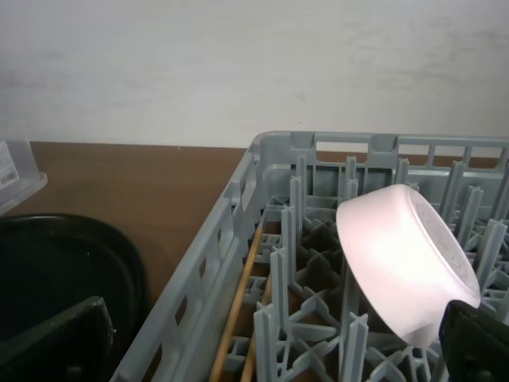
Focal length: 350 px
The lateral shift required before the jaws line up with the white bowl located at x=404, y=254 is 82mm right.
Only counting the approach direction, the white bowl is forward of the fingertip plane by 106mm.
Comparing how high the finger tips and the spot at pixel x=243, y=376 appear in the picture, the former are higher.
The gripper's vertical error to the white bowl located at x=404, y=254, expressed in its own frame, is 53mm down.
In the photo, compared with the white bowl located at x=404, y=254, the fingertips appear lower.
